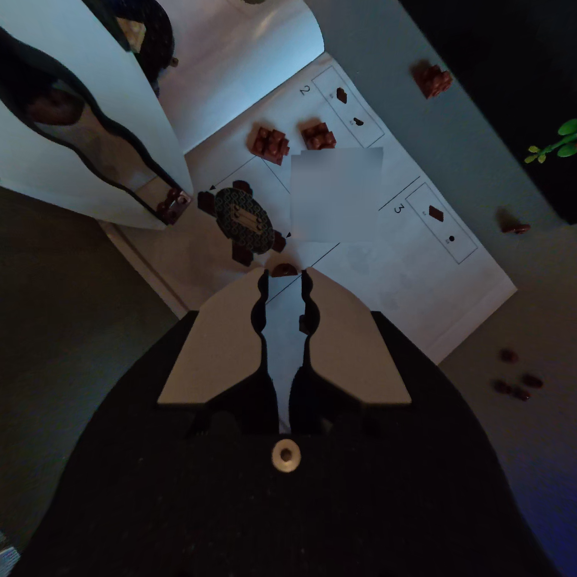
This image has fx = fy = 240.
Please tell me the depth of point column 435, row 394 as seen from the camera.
0.065 metres.
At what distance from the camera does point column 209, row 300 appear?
0.099 metres.
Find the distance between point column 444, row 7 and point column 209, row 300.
0.219 metres.
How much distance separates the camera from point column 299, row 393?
0.146 metres.
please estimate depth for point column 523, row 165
0.161 metres.
